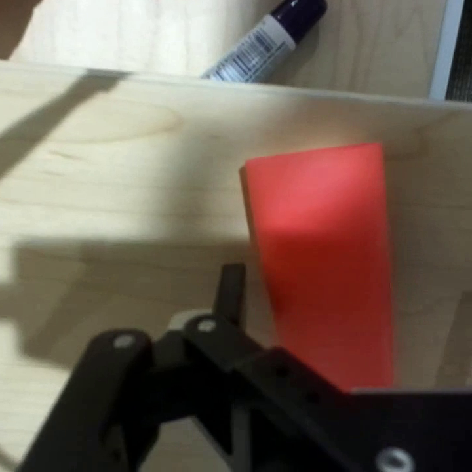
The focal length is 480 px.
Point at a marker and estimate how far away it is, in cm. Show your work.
Location: (268, 43)
Edge pixels: (253, 28), (283, 60)
Span in the image = sqrt((283 - 253)^2 + (60 - 28)^2) = 44 px
True span: about 1.8 cm
Depth = focal length * true span / span in the image = 480 * 1.8 / 44 = 19.6 cm
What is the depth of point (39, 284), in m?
0.170
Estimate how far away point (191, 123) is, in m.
0.159
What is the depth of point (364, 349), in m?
0.161
